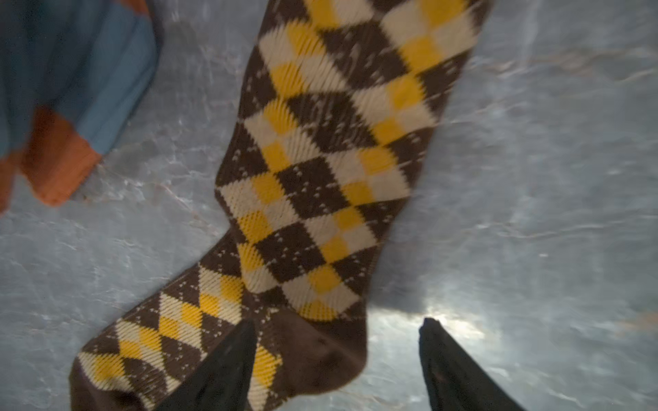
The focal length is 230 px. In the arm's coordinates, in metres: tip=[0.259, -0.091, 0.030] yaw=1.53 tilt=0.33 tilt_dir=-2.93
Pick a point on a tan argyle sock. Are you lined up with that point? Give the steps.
Tan argyle sock: at (355, 66)
Spot straight below the gripper: (333, 316)
Error right in the picture ≈ 0.008 m
Error up in the picture ≈ 0.099 m
Picture right, in the arm's axes = (cos(yaw), sin(yaw)) = (cos(1.53), sin(1.53)) = (0.041, 0.999)
Picture up, in the arm's axes = (-sin(yaw), cos(yaw)) = (-0.999, 0.041)
Move = error right × picture right + error up × picture up = 0.008 × (0.041, 0.999) + 0.099 × (-0.999, 0.041) = (-0.099, 0.012) m
Goal = tip + move = (0.259, -0.091) + (-0.099, 0.012) = (0.160, -0.079) m
Distance to move = √((-0.099)² + 0.012²) = 0.100 m
Lined up (within 0.02 m)? 0.100 ≥ 0.02, so no
